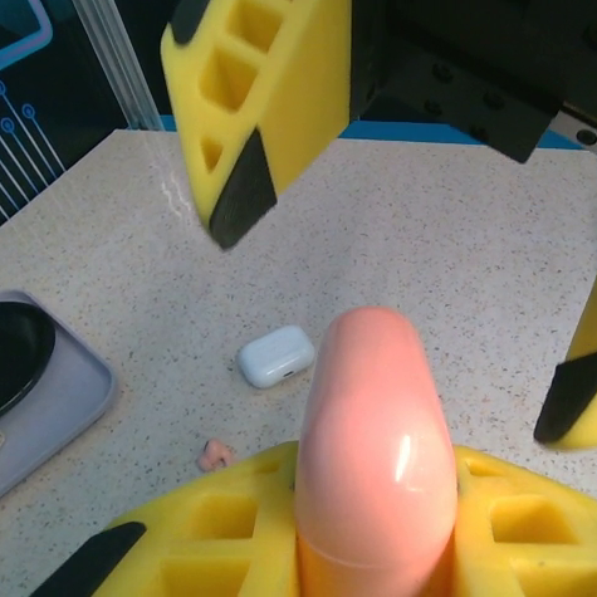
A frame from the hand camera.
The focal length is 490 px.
the on-screen vertical direction for getting the tiny pink earbud at (215, 455) to the white case at (275, 356) is up
The pink case at (376, 434) sits, compared with the tiny pink earbud at (215, 455), to the right in the photo.
Which way the pink case at (376, 434) moves to reach the white case at (275, 356), left or right in the image: left.
Pushing the pink case at (376, 434) to the tiny pink earbud at (215, 455) moves it, in depth from the camera, farther
